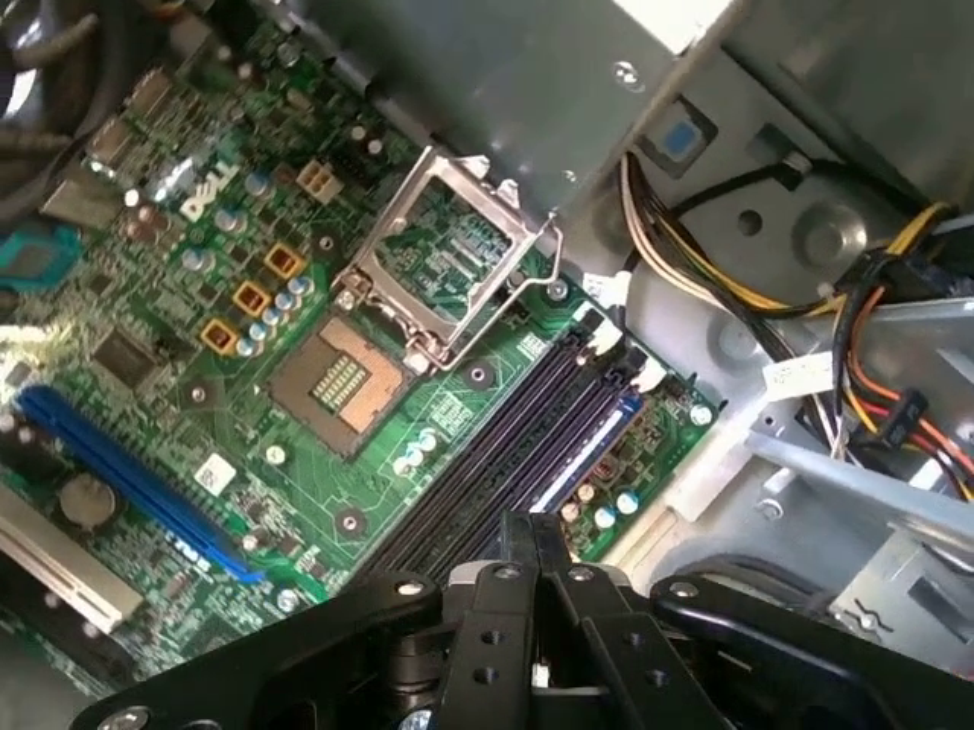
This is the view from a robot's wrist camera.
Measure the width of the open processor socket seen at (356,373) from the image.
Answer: 0.041 m
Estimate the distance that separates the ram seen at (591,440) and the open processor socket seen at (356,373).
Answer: 0.090 m
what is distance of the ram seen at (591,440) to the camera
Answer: 0.212 m
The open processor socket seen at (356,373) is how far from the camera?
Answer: 0.226 m
